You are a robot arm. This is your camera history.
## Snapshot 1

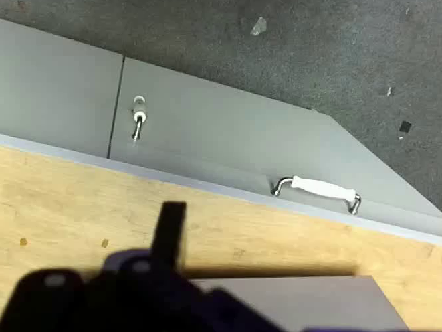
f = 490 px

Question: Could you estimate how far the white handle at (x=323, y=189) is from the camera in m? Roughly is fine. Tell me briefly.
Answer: 0.74 m from the camera.

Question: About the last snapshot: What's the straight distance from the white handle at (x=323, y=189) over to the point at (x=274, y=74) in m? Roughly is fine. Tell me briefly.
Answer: 0.89 m or so.

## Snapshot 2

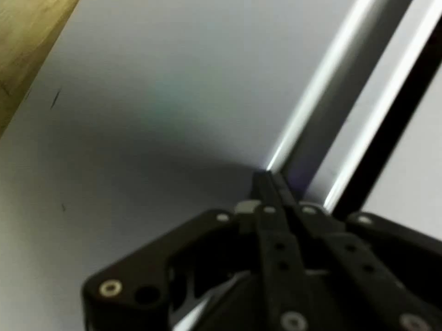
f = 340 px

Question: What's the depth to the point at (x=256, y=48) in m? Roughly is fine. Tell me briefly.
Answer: 0.20 m.

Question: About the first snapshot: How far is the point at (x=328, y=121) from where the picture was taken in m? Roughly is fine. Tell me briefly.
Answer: 1.48 m.

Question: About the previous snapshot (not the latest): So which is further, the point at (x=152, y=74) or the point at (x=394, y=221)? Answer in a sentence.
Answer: The point at (x=152, y=74) lies farther out.

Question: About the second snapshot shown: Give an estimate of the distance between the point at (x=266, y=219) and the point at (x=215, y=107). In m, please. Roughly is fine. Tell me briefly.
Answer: About 0.10 m.

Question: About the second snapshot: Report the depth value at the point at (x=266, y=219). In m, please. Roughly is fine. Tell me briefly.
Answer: Around 0.12 m.

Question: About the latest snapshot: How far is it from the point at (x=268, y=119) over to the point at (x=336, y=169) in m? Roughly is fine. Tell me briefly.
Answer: 0.05 m

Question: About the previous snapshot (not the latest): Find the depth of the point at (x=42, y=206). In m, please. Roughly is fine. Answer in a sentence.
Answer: It's about 0.60 m away.

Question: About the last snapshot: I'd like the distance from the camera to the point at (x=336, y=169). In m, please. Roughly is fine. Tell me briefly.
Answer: Depth: 0.16 m.

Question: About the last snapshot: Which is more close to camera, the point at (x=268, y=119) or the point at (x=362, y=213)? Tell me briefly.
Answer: Closer: the point at (x=362, y=213)

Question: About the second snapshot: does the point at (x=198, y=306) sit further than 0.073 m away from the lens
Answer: Yes.

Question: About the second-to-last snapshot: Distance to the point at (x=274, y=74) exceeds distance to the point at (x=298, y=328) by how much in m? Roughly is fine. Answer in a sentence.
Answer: The point at (x=274, y=74) is farther by 1.00 m.

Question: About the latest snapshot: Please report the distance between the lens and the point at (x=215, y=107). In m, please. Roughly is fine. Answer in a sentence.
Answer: The camera is 0.21 m from the point at (x=215, y=107).

